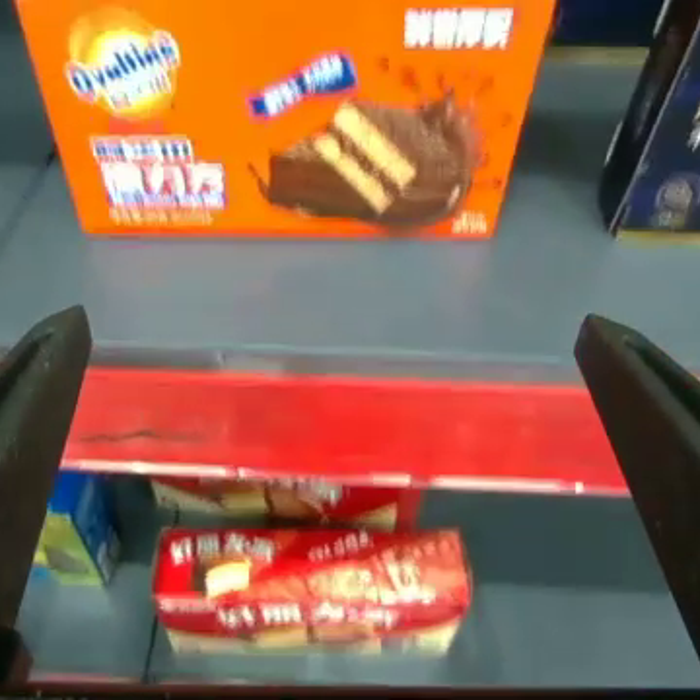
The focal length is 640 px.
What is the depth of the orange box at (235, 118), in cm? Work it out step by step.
True span ≈ 17.0 cm
Edges: (49, 118), (522, 118)
Apparent span = 522 - 49 = 473 px
Depth = focal length · true span / apparent span = 640 · 17.0 / 473 = 23.0 cm
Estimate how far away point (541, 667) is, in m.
0.528
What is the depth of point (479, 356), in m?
0.220
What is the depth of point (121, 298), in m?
0.246
